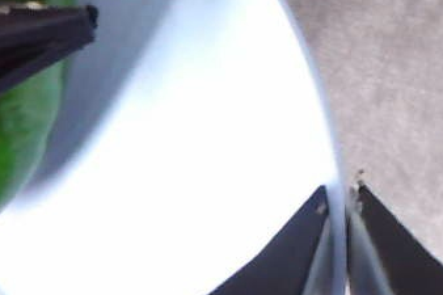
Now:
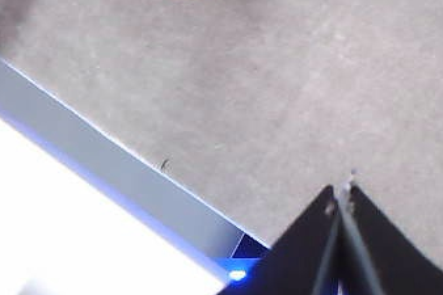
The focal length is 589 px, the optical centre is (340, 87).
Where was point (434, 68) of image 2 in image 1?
[409, 127]
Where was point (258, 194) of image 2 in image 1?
out of view
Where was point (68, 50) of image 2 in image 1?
out of view
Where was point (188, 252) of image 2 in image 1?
out of view
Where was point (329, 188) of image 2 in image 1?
on the gripper
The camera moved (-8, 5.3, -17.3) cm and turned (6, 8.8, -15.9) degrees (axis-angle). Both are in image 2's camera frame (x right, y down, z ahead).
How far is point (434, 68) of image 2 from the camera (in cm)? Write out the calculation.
Match in image 1: (409, 127)
Lens distortion: small
Corrected for the turn = (409, 127) rotated by (-6, -8.8, 15.9) degrees = (297, 194)
Parallax in x = 297 - 434 = -137 px
Pixels from centre = 297 - 340 = -43 px
Depth = (focal length × move right - pixels from centre × move ahead) / parallax = (589 × (-8) - (-43) × (-17.3)) / (-137) = (-4712 - 743.9) / (-137) = -5455.9 / (-137) = 39.8 cm
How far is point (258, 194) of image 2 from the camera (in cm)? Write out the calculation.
Match in image 1: out of view, so can't triangulate
Estimated depth ≈ 42.8 cm
